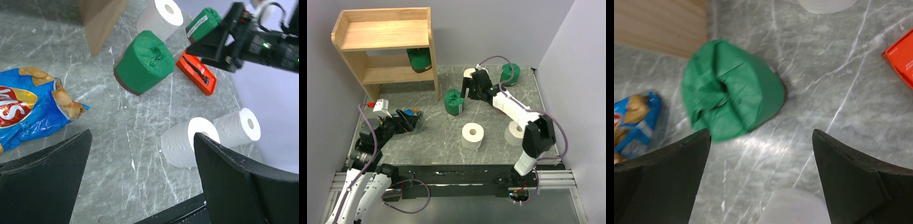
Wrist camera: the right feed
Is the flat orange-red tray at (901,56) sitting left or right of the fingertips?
right

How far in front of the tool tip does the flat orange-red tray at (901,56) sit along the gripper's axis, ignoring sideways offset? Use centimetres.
12.7 cm

